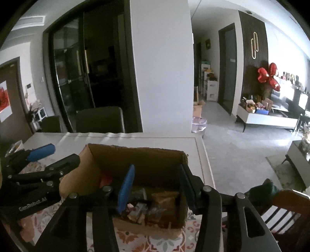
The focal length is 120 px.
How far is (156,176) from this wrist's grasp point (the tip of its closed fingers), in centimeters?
15.6

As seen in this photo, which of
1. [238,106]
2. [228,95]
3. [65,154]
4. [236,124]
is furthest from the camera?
[228,95]

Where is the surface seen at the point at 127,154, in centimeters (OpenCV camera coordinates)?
(-6.4, 4.5, 24.9)

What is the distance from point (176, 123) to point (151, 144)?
3.110ft

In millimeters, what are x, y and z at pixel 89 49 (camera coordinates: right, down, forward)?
(-874, -1081, 1079)

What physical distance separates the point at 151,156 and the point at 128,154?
50mm

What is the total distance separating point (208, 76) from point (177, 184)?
358.7 cm

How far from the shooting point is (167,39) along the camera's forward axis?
891 mm

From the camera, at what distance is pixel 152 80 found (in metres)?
1.145

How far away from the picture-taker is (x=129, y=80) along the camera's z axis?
1.264m

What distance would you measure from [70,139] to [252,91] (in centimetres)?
272.4

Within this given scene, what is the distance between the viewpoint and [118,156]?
257 millimetres

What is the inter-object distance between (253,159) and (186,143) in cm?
145.7

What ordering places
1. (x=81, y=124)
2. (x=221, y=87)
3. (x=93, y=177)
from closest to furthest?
(x=93, y=177) < (x=81, y=124) < (x=221, y=87)

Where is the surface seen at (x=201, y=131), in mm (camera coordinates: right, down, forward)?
(610, -29, 1563)

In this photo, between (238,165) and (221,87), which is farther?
(221,87)

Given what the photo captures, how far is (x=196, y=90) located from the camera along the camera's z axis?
162.0cm

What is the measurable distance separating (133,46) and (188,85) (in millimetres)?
696

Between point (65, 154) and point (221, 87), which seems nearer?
point (65, 154)

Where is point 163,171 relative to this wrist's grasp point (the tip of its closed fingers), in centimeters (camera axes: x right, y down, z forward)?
(1.4, 5.0, 12.9)

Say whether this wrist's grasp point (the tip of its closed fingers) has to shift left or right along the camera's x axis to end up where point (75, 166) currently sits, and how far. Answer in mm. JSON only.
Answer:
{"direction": "left", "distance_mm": 102}

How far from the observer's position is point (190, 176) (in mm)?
92

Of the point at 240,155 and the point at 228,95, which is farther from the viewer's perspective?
the point at 228,95

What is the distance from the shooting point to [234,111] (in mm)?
2089

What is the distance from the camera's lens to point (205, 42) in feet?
9.768

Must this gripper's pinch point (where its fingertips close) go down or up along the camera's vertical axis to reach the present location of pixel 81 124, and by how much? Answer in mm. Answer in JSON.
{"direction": "up", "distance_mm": 94}

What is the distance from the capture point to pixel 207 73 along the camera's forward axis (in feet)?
9.872
